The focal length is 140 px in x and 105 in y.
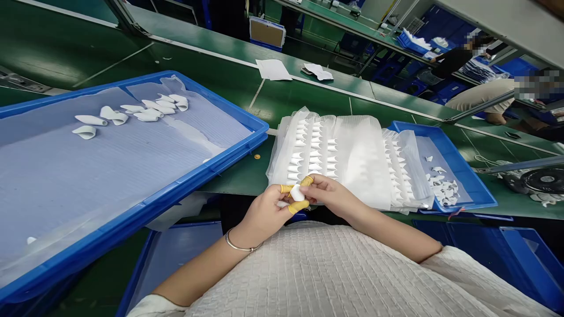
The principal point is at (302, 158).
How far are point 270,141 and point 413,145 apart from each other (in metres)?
0.56

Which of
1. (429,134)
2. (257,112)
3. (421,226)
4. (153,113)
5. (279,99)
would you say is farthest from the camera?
(421,226)

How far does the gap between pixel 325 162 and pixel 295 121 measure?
0.20 m

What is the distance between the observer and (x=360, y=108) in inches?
32.67

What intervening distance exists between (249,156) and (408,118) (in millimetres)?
1106

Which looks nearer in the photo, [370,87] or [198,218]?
[198,218]

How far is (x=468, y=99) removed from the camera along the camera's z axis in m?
1.41

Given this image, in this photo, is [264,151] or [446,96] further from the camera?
[446,96]

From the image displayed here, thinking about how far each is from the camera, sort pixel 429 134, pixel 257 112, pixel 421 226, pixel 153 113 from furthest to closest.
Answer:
pixel 421 226, pixel 429 134, pixel 257 112, pixel 153 113

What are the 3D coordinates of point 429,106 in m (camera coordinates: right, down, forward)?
(1.197, -0.646, 1.292)

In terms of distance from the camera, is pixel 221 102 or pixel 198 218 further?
pixel 198 218

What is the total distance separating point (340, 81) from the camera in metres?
0.92

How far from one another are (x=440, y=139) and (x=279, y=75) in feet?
3.42

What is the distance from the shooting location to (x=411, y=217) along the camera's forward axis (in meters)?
1.41

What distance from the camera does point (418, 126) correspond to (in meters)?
0.77

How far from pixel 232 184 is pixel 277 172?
16.7 cm

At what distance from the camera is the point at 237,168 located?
17.54 inches

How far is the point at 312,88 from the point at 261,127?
0.61 meters

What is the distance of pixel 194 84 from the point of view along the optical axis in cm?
40.3

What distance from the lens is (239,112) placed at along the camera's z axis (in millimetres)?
400

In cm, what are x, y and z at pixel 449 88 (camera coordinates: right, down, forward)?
(289.5, -182.5, 270.7)

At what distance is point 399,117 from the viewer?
90.6cm

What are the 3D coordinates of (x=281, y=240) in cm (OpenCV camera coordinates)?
(-3.8, 19.2, 24.3)
